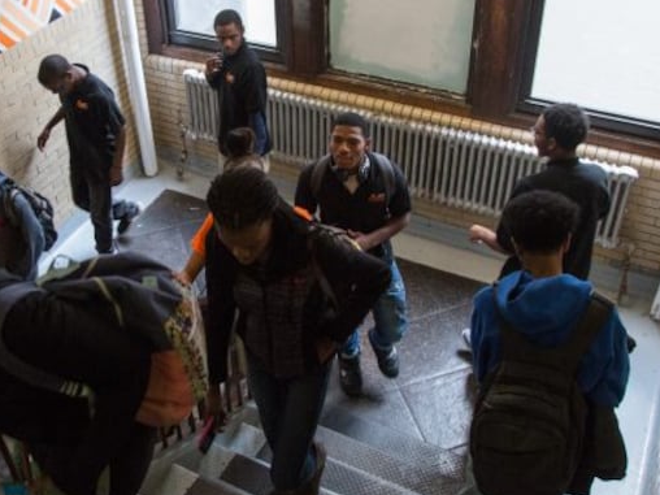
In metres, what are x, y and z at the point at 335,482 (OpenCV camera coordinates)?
(0.03, 1.09, 3.55)

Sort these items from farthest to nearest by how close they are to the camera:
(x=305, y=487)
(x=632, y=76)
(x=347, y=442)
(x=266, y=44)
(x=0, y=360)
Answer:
(x=266, y=44) → (x=632, y=76) → (x=347, y=442) → (x=305, y=487) → (x=0, y=360)

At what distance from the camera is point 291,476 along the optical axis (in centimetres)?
294

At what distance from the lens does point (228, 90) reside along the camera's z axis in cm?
518

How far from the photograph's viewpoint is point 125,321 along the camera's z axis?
1.91 m

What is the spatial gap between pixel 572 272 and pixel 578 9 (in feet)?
6.55

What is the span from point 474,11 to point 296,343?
11.0ft

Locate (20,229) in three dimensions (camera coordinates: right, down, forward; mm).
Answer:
(-1841, -108, 4485)

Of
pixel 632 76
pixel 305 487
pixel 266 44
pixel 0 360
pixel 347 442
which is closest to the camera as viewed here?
pixel 0 360

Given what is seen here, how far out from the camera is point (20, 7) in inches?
205

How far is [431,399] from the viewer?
4652 millimetres

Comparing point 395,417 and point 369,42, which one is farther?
point 369,42

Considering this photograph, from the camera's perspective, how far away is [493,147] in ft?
17.5

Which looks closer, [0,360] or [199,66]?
[0,360]

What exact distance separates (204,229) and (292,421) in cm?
81

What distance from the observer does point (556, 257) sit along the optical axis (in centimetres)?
247

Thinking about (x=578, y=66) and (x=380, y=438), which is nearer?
(x=380, y=438)

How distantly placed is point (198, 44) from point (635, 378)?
4225 mm

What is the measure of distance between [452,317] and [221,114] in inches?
83.9

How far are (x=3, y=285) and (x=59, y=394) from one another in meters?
0.31

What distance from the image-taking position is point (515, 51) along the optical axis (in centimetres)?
515

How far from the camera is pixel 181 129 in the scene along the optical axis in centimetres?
677

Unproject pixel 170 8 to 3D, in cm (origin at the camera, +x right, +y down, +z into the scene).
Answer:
(-133, -199, 634)
